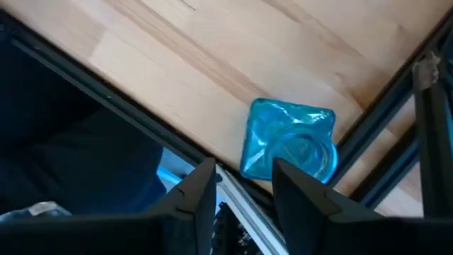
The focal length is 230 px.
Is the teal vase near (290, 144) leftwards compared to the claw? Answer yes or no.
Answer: No
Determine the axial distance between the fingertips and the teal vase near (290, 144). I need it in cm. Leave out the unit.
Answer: 5.4
